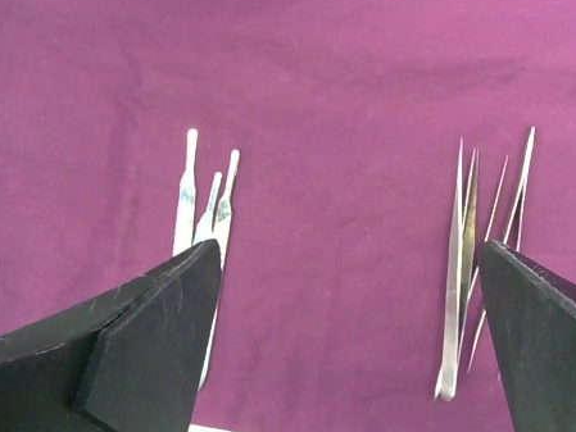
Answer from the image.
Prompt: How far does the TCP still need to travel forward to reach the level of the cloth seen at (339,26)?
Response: I'd say 16.7 cm.

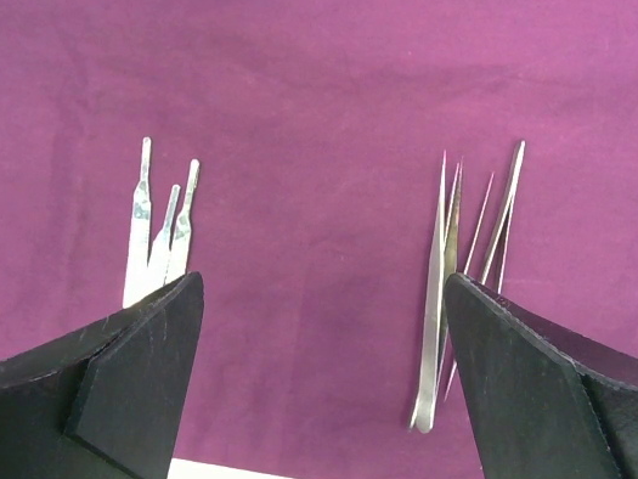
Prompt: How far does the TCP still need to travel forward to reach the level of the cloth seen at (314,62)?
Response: I'd say 13.2 cm.

